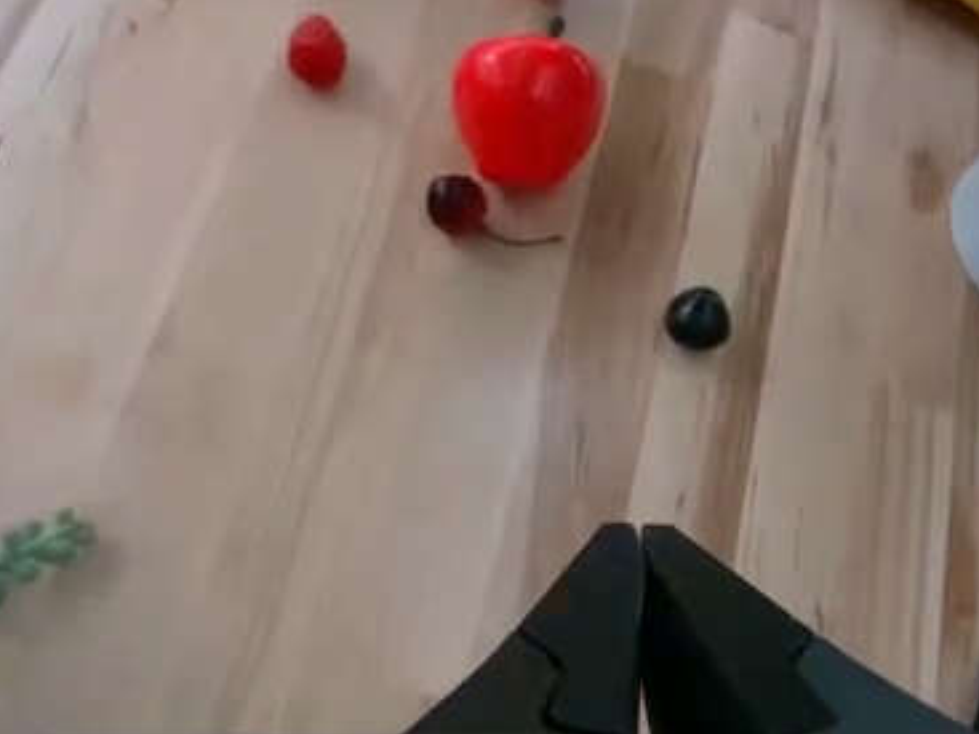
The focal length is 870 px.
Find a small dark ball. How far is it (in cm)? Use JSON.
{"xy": [694, 318], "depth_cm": 33.2}
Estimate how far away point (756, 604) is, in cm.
8.1
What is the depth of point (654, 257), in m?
0.356
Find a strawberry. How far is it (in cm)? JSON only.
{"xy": [316, 54], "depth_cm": 32.9}
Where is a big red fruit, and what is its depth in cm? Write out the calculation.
Location: (529, 81)
Endpoints: (529, 36), (529, 188)
Size in the image = 188 - 36 = 152 px
True size ~ 5.3 cm
Depth = focal length * true size / size in the image = 870 * 5.3 / 152 = 30.3 cm
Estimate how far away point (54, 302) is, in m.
0.296
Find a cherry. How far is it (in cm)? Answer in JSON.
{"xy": [457, 206], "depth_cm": 32.3}
